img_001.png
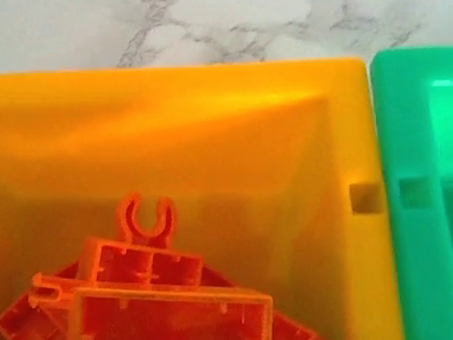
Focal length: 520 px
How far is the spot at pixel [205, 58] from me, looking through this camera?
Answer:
approx. 21.5 centimetres
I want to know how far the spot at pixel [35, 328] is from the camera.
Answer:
approx. 14.9 centimetres
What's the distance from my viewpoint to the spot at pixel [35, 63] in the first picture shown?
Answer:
approx. 21.4 centimetres
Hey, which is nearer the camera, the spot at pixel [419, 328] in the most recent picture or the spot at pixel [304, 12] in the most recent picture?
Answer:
the spot at pixel [419, 328] in the most recent picture
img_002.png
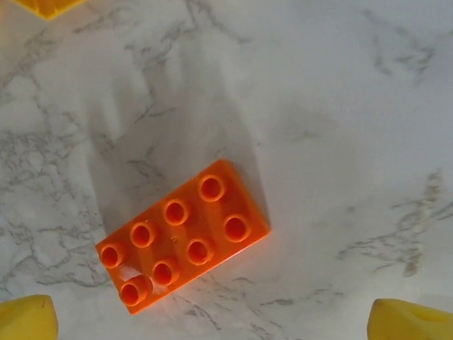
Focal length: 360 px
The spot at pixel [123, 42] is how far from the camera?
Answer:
approx. 14.9 centimetres
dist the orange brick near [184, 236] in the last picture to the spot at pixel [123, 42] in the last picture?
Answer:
approx. 8.6 centimetres
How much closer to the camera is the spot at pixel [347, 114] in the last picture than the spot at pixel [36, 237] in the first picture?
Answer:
5.9 centimetres
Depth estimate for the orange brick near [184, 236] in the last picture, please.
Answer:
approx. 12.7 centimetres
